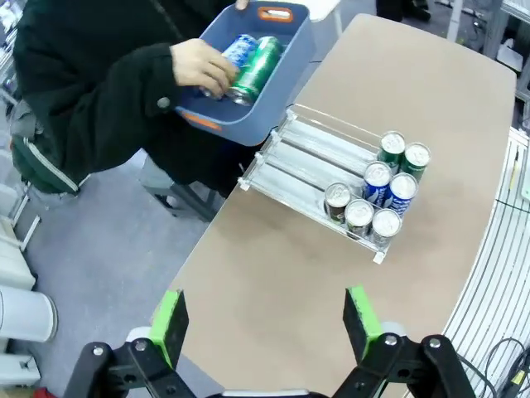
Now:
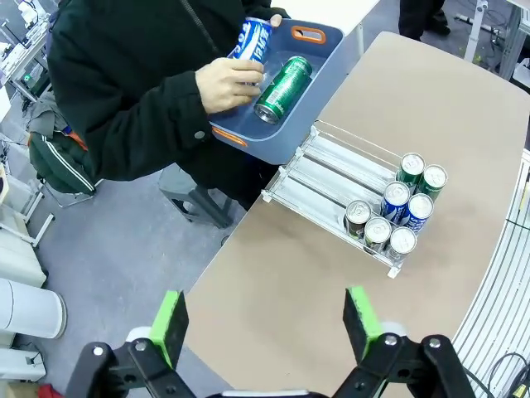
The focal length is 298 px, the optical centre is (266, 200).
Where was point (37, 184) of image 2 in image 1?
[23, 187]
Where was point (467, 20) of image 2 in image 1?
[448, 4]
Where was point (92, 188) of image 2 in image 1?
[76, 188]
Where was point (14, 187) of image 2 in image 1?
[0, 192]
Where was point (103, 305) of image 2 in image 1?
[93, 306]
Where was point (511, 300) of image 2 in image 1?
[505, 283]
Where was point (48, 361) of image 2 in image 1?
[42, 365]
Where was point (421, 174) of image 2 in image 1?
[403, 153]
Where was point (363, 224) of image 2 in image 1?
[344, 207]
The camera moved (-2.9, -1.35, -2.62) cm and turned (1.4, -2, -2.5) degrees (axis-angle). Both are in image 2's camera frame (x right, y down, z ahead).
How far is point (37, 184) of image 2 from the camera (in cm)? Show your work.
Same point in image 1: (23, 187)
Lens distortion: too large to triangulate
Estimated depth ≈ 253.6 cm
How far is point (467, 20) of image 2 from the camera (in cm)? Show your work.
Same point in image 1: (448, 4)
Lens distortion: too large to triangulate
Estimated depth ≈ 191.0 cm
